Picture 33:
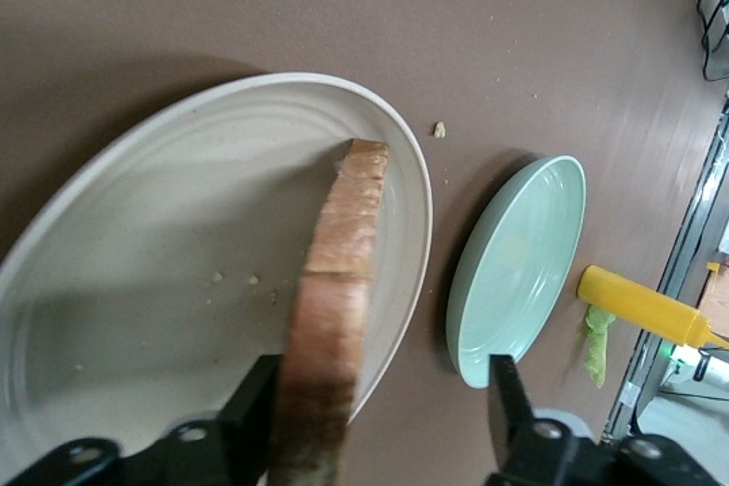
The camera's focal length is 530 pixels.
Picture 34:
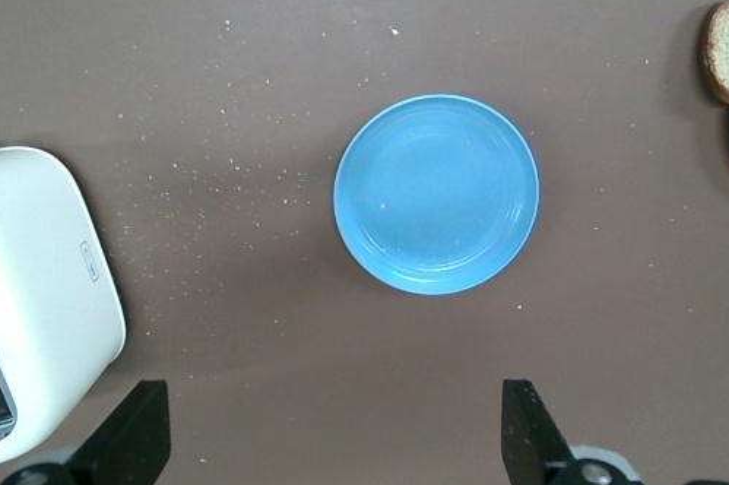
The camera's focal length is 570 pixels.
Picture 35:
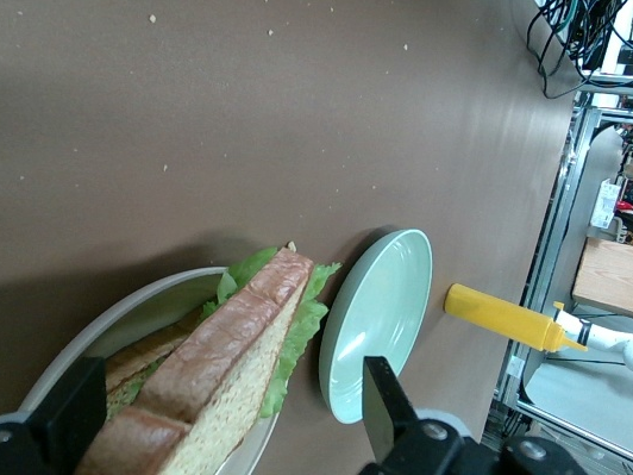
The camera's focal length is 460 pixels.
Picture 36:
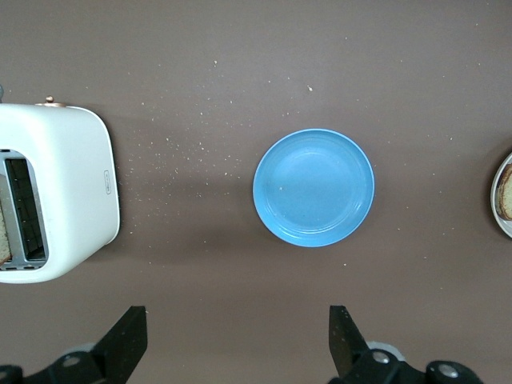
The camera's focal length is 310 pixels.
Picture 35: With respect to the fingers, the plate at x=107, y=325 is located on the left.
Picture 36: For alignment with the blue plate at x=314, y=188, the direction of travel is right.
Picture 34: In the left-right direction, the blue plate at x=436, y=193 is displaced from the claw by 72 mm right.
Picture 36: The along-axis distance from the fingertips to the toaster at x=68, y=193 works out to 222 mm.
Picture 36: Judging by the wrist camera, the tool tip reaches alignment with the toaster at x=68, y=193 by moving up.
